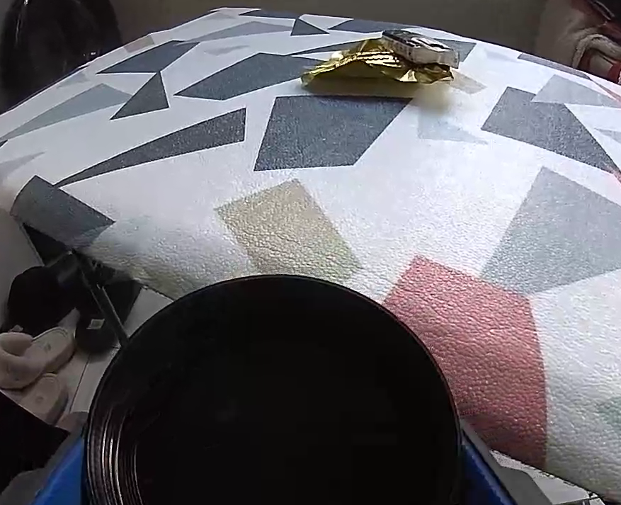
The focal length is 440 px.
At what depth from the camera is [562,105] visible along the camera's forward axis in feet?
1.194

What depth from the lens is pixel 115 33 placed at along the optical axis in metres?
1.068

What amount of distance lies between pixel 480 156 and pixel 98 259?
242 mm

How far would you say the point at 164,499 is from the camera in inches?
3.93

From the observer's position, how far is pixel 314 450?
0.111m

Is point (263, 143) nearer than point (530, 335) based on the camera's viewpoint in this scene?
No

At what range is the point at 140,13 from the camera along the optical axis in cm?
112.8

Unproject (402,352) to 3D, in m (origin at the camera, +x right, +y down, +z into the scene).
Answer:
(0.025, 0.026, 0.113)

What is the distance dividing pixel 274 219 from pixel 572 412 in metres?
0.163

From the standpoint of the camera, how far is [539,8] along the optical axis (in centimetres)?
104.8

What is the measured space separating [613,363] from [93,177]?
31.4 cm

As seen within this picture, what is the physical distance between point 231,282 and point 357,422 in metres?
0.053

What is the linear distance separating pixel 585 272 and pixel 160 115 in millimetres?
325

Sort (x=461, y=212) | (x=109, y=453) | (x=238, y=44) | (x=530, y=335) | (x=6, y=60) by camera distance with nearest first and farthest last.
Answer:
(x=109, y=453) → (x=530, y=335) → (x=461, y=212) → (x=238, y=44) → (x=6, y=60)

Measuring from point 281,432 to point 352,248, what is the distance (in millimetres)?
105

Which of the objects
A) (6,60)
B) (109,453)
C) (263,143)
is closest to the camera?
(109,453)

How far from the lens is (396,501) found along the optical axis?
101mm

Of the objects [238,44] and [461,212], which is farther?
[238,44]

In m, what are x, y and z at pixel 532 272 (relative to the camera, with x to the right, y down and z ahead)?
(0.104, 0.006, 0.185)

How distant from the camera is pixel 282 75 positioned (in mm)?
400

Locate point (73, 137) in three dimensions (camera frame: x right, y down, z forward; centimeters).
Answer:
(-20.1, -10.6, 32.9)

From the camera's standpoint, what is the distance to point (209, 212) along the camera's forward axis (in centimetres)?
22.6

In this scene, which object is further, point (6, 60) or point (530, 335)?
point (6, 60)
